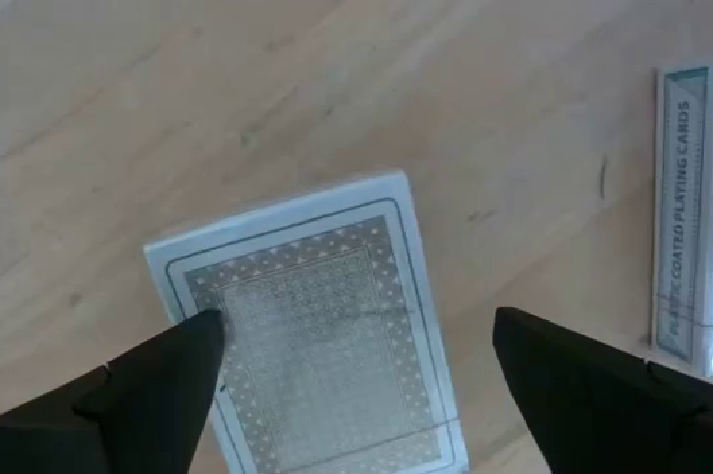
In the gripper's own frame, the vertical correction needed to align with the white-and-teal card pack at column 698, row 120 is 0.05 m up.
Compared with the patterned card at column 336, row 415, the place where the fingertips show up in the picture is higher.
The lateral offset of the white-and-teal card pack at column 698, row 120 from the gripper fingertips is 0.09 m to the right.
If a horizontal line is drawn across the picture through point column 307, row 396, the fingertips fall above it.
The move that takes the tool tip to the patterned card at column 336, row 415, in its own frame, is 0.00 m to the left, 0.03 m down and 0.00 m back.
